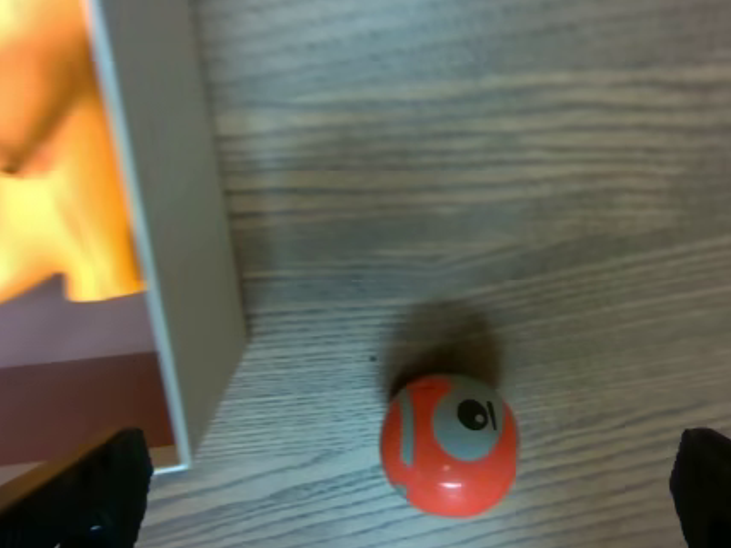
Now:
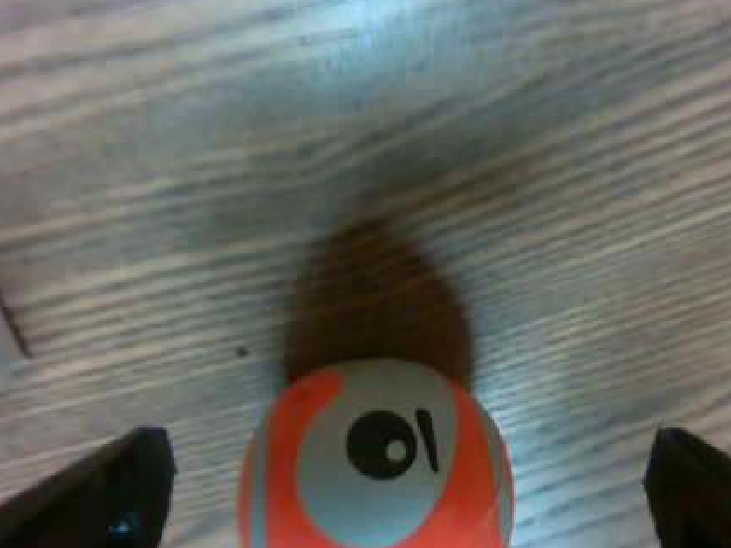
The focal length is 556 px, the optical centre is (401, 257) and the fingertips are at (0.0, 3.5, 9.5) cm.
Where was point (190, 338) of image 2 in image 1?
[345, 347]
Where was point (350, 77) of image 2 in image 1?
[469, 226]
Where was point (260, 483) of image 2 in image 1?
[409, 425]
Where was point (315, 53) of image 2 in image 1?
[453, 211]
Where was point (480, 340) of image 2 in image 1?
[503, 372]
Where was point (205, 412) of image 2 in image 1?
[341, 389]
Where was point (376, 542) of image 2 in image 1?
[469, 457]
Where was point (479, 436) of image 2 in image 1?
[510, 418]
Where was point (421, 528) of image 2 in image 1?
[488, 453]
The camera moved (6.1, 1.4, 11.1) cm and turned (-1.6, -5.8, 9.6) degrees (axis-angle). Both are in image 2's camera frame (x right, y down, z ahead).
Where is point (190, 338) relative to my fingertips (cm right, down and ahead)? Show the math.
Match in image 1: (345, 347)
Lens distortion: small
Corrected for the turn = (345, 347) rotated by (1.6, 5.8, -9.6) degrees = (416, 334)
Parallax in x = 416 - 190 = 226 px
Pixels from centre = 416 - 401 = 15 px
Depth = (focal length · move right - pixels from centre · move ahead) / parallax = (556 · 6.1 - 15 · 11.1) / 226 = (3391.6 - 166.5) / 226 = 3225.1 / 226 = 14.3 cm
Right of the camera = (x - centre x) · depth / focal length = (190 - 401) · 14.3 / 556 = -5.4 cm
Down from the camera = (y - centre y) · depth / focal length = (338 - 257) · 14.3 / 556 = 2.1 cm
Offset = (right, down, depth) - fingertips = (-5.4, 2.1, 14.3) - (0.0, 3.5, 9.5) = (-5.4, -1.4, 4.8) cm
Is that point where the fingertips would close? no
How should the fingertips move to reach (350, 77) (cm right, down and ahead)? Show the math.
Match in image 1: (469, 226)
Lens distortion: small
Corrected for the turn = (469, 226) rotated by (1.6, 5.8, -9.6) degrees = (519, 194)
Parallax in x = 519 - 350 = 169 px
Pixels from centre = 519 - 401 = 118 px
Depth = (focal length · move right - pixels from centre · move ahead) / parallax = (556 · 6.1 - 118 · 11.1) / 169 = (3391.6 - 1309.8) / 169 = 2081.8 / 169 = 12.3 cm
Right of the camera = (x - centre x) · depth / focal length = (350 - 401) · 12.3 / 556 = -1.1 cm
Down from the camera = (y - centre y) · depth / focal length = (77 - 257) · 12.3 / 556 = -4.0 cm
Offset = (right, down, depth) - fingertips = (-1.1, -4.0, 12.3) - (0.0, 3.5, 9.5) = (-1.1, -7.5, 2.8) cm
Is that point where the fingertips would close? no
